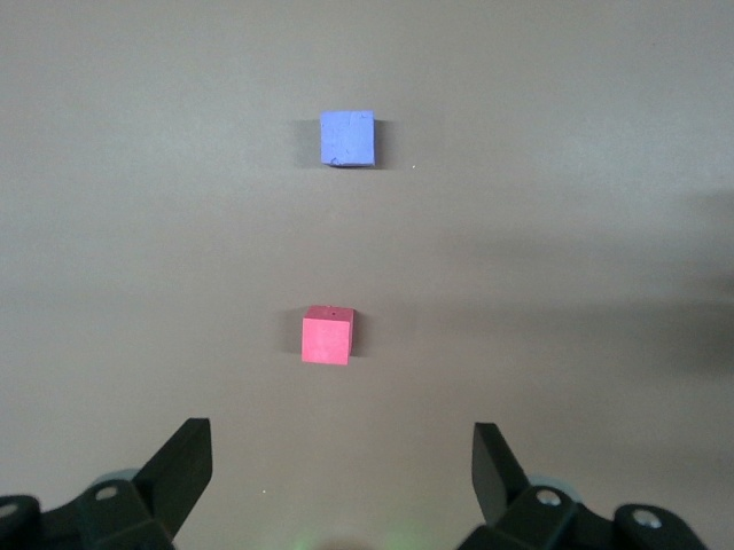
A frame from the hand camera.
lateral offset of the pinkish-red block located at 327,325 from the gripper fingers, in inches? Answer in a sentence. Compared with the fingertips, the pinkish-red block located at 327,325 sits off to the side by 1.8in to the left.
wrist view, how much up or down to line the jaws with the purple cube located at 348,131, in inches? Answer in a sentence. The TCP, moving up or down in the tool frame to center on the purple cube located at 348,131, needs to go 8.0in up.
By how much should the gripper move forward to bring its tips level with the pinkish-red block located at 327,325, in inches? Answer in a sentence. Counting only the direction the gripper points, the pinkish-red block located at 327,325 is ahead of the jaw tips by 15.6in.
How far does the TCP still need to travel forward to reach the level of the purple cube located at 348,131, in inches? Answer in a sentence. The axial distance from the jaws to the purple cube located at 348,131 is 14.4in.
